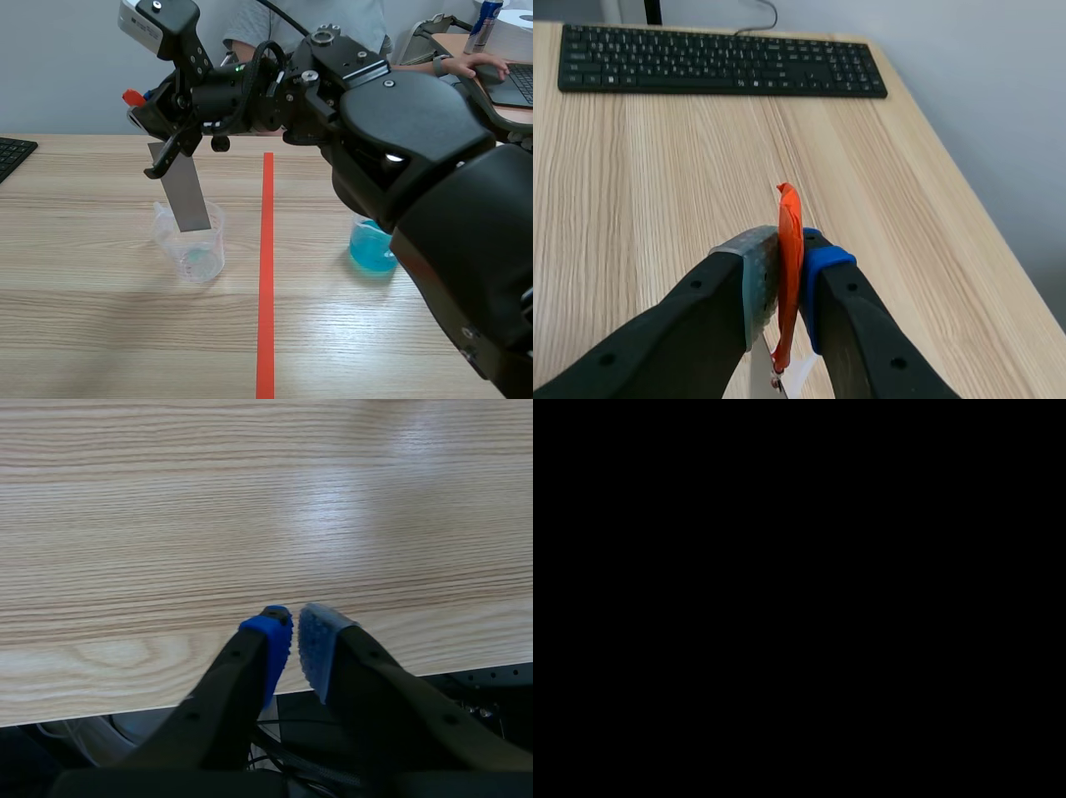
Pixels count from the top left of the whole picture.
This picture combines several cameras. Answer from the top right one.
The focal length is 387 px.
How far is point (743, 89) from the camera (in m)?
0.49
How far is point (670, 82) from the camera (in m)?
0.46
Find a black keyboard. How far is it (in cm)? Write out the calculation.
Pixel: (719, 62)
Edges: (558, 57), (879, 72)
Size in pixels = √((879 − 558)² + (72 − 57)²) = 321 px
Real size ≈ 41.2 cm
Depth = focal length × real size ÷ size in pixels = 387 × 41.2 ÷ 321 = 49.7 cm
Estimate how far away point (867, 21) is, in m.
0.63
